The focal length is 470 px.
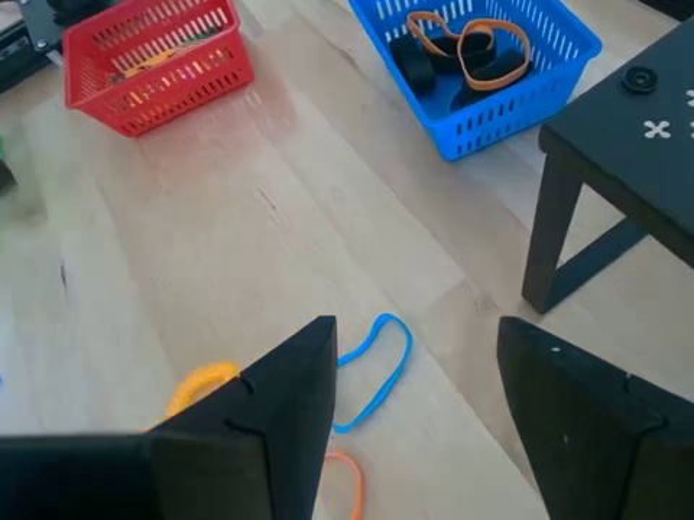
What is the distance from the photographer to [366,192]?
0.331 metres

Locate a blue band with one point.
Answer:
[375,367]

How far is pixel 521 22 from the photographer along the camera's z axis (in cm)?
32.3

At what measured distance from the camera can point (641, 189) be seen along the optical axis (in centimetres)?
11.5

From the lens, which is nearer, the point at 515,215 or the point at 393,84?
the point at 515,215

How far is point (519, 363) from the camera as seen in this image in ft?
0.297

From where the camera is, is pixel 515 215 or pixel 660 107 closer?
pixel 660 107

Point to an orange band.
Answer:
(476, 42)

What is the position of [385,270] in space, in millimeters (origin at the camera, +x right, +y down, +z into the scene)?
(25, 7, 299)

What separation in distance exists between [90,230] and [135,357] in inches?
5.11

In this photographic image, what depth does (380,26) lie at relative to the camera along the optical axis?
1.188ft

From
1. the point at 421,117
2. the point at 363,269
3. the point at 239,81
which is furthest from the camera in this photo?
the point at 239,81

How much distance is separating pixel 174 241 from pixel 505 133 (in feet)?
0.827

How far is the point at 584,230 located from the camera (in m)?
0.271

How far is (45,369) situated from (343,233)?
231mm

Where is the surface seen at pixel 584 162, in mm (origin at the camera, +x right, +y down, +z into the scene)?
(67, -27, 126)

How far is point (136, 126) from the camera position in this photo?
418 mm

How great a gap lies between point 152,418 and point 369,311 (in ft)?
0.497

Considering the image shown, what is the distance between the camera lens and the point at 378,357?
275 mm
